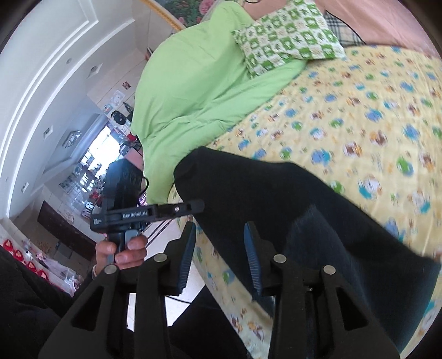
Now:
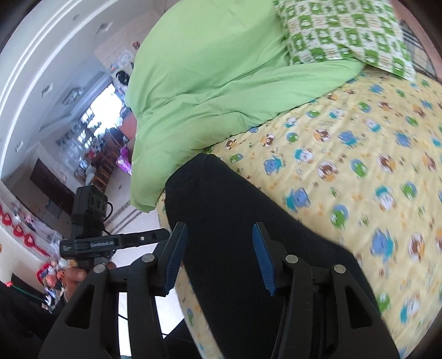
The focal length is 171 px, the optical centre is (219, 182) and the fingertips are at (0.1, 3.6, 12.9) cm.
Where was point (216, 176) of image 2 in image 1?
[207, 158]
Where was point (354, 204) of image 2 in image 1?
[294, 144]
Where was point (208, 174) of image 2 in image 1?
[202, 158]
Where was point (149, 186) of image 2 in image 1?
[161, 185]
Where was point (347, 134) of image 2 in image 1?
[289, 110]
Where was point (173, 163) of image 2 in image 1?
[177, 162]
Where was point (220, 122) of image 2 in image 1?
[206, 129]
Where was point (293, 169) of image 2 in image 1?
[256, 141]
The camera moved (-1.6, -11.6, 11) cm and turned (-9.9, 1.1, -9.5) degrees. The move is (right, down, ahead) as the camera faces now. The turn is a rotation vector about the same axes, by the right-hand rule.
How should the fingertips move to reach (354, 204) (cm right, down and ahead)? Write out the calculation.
Match in image 1: (294, 144)
Lens distortion: too large to triangulate
Depth ≈ 15.1 cm
Right of the camera ≈ 15.5 cm
Down from the camera ≈ 2.5 cm
Offset = (right, down, depth) - fingertips = (15.5, 2.5, 15.1) - (0.1, 3.6, 12.9) = (15.4, -1.1, 2.2) cm
If I closed now, would that point be between the fingertips? no
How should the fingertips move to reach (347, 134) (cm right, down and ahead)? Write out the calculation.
Match in image 1: (289, 110)
Lens distortion: large, but it mostly cancels out here
With the camera's turn undone = (289, 110) rotated by (9.9, -1.1, 9.5) degrees = (305, 87)
Disparity in y = 87 - 134 = -47 px
Pixels from centre = 87 - 182 = -95 px
Depth = (focal length * move down - pixels from centre * move ahead) / disparity = (171 * (-11.6) - (-95) * 11) / (-47) = (-1983.6 - (-1045)) / (-47) = -938.6 / (-47) = 20.0 cm
Right of the camera ≈ 19.6 cm
Down from the camera ≈ -7.5 cm
Offset = (right, down, depth) - fingertips = (19.6, -7.5, 20.0) - (0.1, 3.6, 12.9) = (19.5, -11.1, 7.1) cm
If I closed now, would that point be between the fingertips? no
